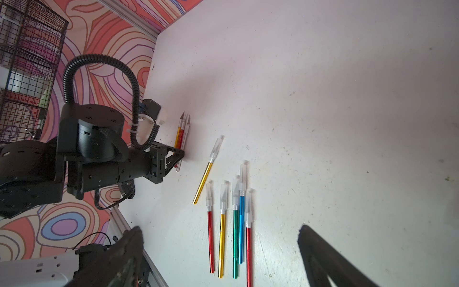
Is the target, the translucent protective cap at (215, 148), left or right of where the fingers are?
Left
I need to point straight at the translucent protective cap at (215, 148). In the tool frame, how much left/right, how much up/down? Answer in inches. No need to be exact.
Left: 1 in and down: 3 in
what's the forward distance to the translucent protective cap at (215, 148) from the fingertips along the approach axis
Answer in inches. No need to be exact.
9 in
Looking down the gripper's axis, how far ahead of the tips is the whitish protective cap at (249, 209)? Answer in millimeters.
122 mm
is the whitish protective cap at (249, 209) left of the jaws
No
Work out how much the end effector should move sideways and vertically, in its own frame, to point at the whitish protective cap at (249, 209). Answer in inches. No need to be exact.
Right: 2 in and down: 4 in
